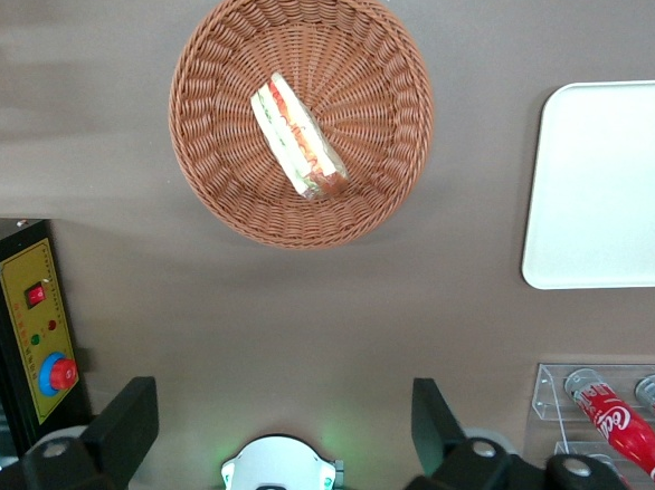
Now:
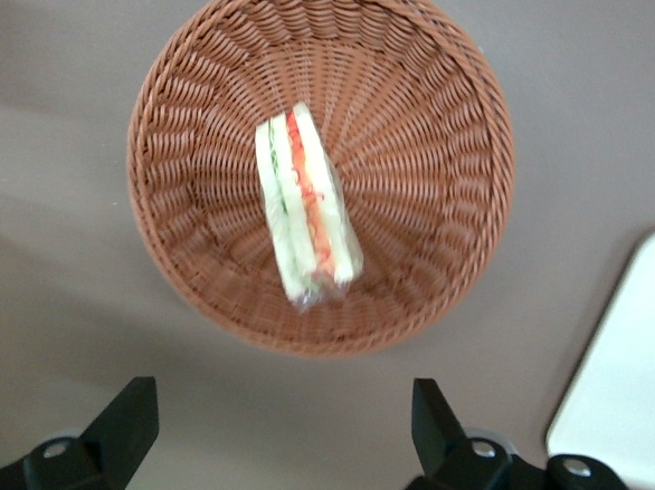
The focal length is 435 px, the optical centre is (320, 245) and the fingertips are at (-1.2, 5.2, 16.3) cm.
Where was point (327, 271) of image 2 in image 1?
[318, 170]
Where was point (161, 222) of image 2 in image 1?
[205, 181]
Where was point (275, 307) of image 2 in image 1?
[297, 220]
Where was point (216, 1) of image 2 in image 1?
[203, 21]
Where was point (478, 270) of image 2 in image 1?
[425, 152]
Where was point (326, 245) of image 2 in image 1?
[314, 155]
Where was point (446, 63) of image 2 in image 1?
[362, 17]
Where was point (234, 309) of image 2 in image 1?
[269, 228]
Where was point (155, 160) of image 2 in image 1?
[190, 139]
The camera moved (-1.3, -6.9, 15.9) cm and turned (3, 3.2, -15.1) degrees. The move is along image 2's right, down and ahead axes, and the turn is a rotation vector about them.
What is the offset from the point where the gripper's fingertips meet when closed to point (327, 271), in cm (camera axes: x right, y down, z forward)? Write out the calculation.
In image 1: (318, 170)
Lens distortion: small
With the camera's turn undone = (318, 170) rotated by (-3, -3.2, 15.1) degrees = (311, 192)
Shift in y = 192 − 271 = -79 px
Pixels from centre = 192 − 245 = -53 px
Depth = (focal length × move down − pixels from centre × move ahead) ÷ shift = (435 × (-6.9) − (-53) × 15.9) ÷ (-79) = (-3001.5 − (-842.7)) ÷ (-79) = -2158.8 ÷ (-79) = 27.3 cm
Right of the camera = (x − centre x) × depth ÷ focal length = (327 − 320) × 27.3 ÷ 435 = 0.4 cm
Down from the camera = (y − centre y) × depth ÷ focal length = (271 − 245) × 27.3 ÷ 435 = 1.6 cm
From the fingertips = (right, down, depth) − fingertips = (0.4, 1.6, 27.3) − (-1.2, 5.2, 16.3) = (1.6, -3.6, 11.0) cm
Is that point where the fingertips would close? no
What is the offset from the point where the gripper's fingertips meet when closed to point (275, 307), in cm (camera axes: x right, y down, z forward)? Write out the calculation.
In image 1: (297, 220)
Lens distortion: small
With the camera's turn undone = (297, 220) rotated by (-3, -3.2, 15.1) degrees = (277, 234)
Shift in y = 234 − 307 = -73 px
Pixels from centre = 234 − 245 = -11 px
Depth = (focal length × move down − pixels from centre × move ahead) ÷ shift = (435 × (-6.9) − (-11) × 15.9) ÷ (-73) = (-3001.5 − (-174.9)) ÷ (-73) = -2826.6 ÷ (-73) = 38.7 cm
Right of the camera = (x − centre x) × depth ÷ focal length = (275 − 320) × 38.7 ÷ 435 = -4.0 cm
Down from the camera = (y − centre y) × depth ÷ focal length = (307 − 245) × 38.7 ÷ 435 = 5.5 cm
From the fingertips = (right, down, depth) − fingertips = (-4.0, 5.5, 38.7) − (-1.2, 5.2, 16.3) = (-2.8, 0.3, 22.4) cm
Is that point where the fingertips would close? no
